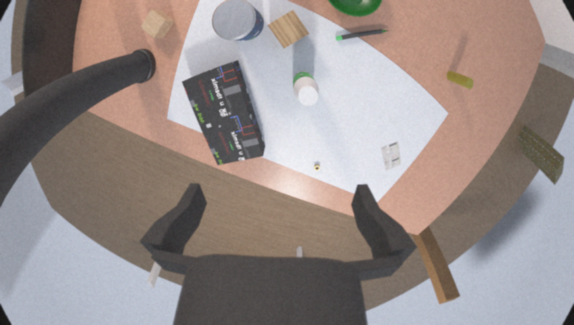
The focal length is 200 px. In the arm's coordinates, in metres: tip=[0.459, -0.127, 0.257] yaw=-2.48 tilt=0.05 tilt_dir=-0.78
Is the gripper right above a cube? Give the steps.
Cube: pixel (288, 29)
Spot straight below the gripper: (286, 83)
Gap right in the picture ≈ 0.005 m
Gap up in the picture ≈ 0.118 m
Picture right, in the arm's axes = (cos(yaw), sin(yaw)) = (cos(-2.48), sin(-2.48)) = (-0.789, -0.614)
Picture up, in the arm's axes = (-sin(yaw), cos(yaw)) = (0.614, -0.789)
Move = gap right × picture right + gap up × picture up = 0.005 × (-0.789, -0.614) + 0.118 × (0.614, -0.789) = (0.069, -0.096) m
Goal = tip + move = (0.459, -0.127) + (0.069, -0.096) = (0.528, -0.223) m
Length of the move = √(0.069² + (-0.096)²) = 0.118 m
Lined up (within 0.02 m)? 0.118 ≥ 0.02, so no
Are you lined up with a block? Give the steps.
Block: pixel (157, 24)
Spot straight below the gripper: (286, 83)
Gap right in the picture ≈ -0.275 m
Gap up in the picture ≈ 0.173 m
Picture right, in the arm's axes = (cos(yaw), sin(yaw)) = (cos(-2.48), sin(-2.48)) = (-0.789, -0.614)
Picture up, in the arm's axes = (-sin(yaw), cos(yaw)) = (0.614, -0.789)
Move = gap right × picture right + gap up × picture up = -0.275 × (-0.789, -0.614) + 0.173 × (0.614, -0.789) = (0.323, 0.032) m
Goal = tip + move = (0.459, -0.127) + (0.323, 0.032) = (0.782, -0.095) m
Length of the move = √(0.323² + 0.032²) = 0.325 m
Lined up (within 0.02 m)? 0.325 ≥ 0.02, so no
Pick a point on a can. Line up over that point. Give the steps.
Can: pixel (237, 20)
Spot straight below the gripper: (286, 83)
Gap right in the picture ≈ -0.075 m
Gap up in the picture ≈ 0.133 m
Picture right, in the arm's axes = (cos(yaw), sin(yaw)) = (cos(-2.48), sin(-2.48)) = (-0.789, -0.614)
Picture up, in the arm's axes = (-sin(yaw), cos(yaw)) = (0.614, -0.789)
Move = gap right × picture right + gap up × picture up = -0.075 × (-0.789, -0.614) + 0.133 × (0.614, -0.789) = (0.141, -0.059) m
Goal = tip + move = (0.459, -0.127) + (0.141, -0.059) = (0.600, -0.186) m
Length of the move = √(0.141² + (-0.059)²) = 0.153 m
Lined up before the move (within 0.02 m)? 0.153 ≥ 0.02, so no
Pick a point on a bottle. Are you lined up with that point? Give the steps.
Bottle: pixel (306, 91)
Spot straight below the gripper: (286, 83)
Gap right in the picture ≈ 0.034 m
Gap up in the picture ≈ 0.016 m (measured in the arm's xy plane; from this camera angle, the point appears below the landing spot)
Picture right, in the arm's axes = (cos(yaw), sin(yaw)) = (cos(-2.48), sin(-2.48)) = (-0.789, -0.614)
Picture up, in the arm's axes = (-sin(yaw), cos(yaw)) = (0.614, -0.789)
Move = gap right × picture right + gap up × picture up = 0.034 × (-0.789, -0.614) + 0.016 × (0.614, -0.789) = (-0.017, -0.034) m
Goal = tip + move = (0.459, -0.127) + (-0.017, -0.034) = (0.442, -0.161) m
Length of the move = √((-0.017)² + (-0.034)²) = 0.038 m
Lined up (within 0.02 m)? 0.038 ≥ 0.02, so no
